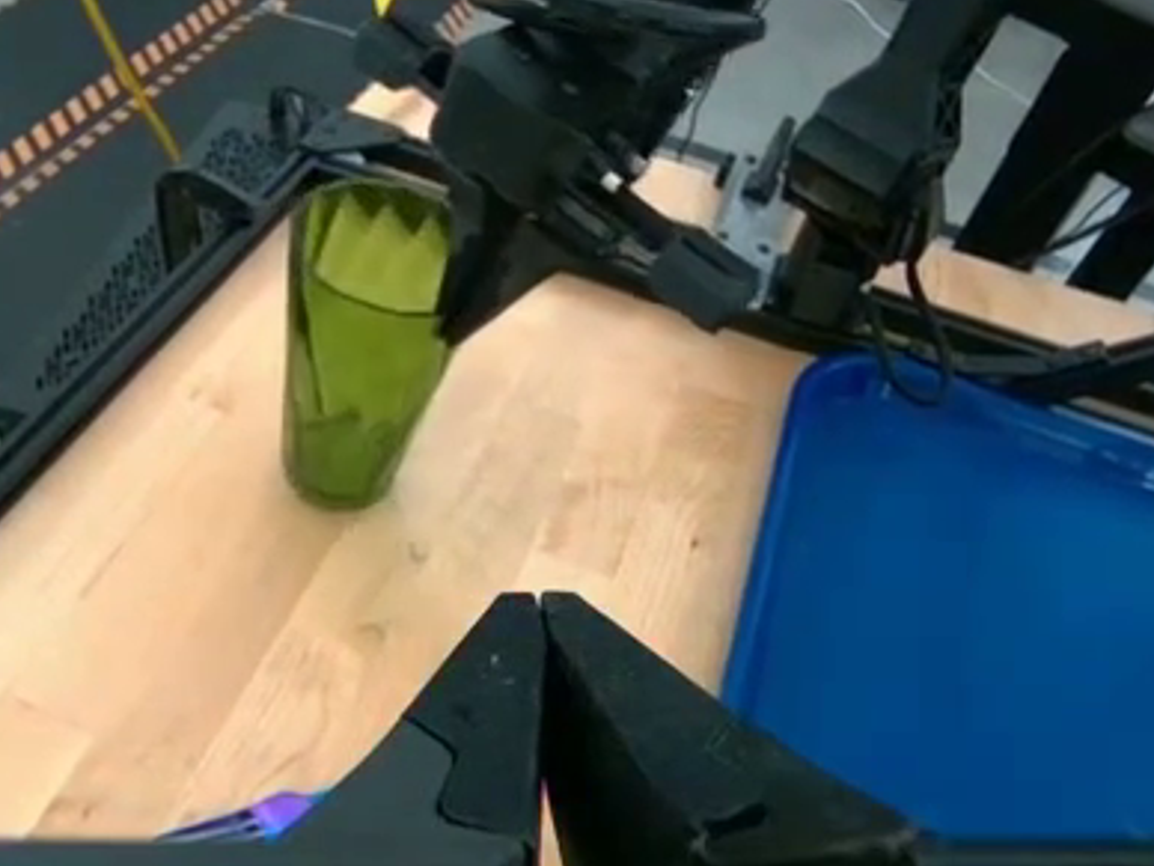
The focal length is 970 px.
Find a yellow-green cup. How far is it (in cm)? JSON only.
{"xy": [364, 337], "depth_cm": 41.3}
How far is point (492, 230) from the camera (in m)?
0.375
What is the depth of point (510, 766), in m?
0.065
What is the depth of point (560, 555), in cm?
51.2
